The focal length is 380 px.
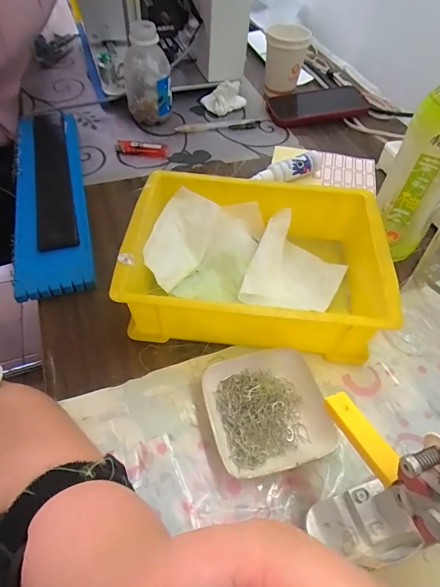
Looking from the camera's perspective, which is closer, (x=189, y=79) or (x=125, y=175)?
(x=125, y=175)

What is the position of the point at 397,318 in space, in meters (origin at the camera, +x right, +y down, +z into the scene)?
(0.142, 0.020, 0.302)

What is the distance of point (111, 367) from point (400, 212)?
0.327 meters

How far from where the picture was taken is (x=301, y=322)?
308 millimetres

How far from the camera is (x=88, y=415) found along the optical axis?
31.8 centimetres

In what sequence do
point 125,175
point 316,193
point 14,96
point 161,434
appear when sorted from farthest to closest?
1. point 14,96
2. point 125,175
3. point 316,193
4. point 161,434

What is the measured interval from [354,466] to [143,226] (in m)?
0.284

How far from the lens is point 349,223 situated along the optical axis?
0.426 metres

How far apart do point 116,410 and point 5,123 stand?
0.545m

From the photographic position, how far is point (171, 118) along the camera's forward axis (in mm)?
601

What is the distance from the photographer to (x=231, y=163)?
1.796 ft

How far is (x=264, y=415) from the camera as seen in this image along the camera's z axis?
12.44 inches

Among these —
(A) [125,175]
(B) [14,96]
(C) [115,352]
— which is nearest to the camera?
(C) [115,352]

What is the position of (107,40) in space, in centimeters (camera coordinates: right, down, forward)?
(-20.6, -46.4, 69.0)

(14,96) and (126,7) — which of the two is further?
(14,96)

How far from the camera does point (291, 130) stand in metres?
0.615

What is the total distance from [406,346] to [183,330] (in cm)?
22.0

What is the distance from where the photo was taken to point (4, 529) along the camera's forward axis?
185mm

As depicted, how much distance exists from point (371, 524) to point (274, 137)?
525mm

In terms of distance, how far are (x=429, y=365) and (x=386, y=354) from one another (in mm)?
41

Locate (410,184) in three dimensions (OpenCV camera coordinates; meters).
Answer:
(0.185, -0.105, 0.364)

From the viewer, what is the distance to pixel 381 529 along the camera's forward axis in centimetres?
25.1

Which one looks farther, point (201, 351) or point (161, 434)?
point (201, 351)
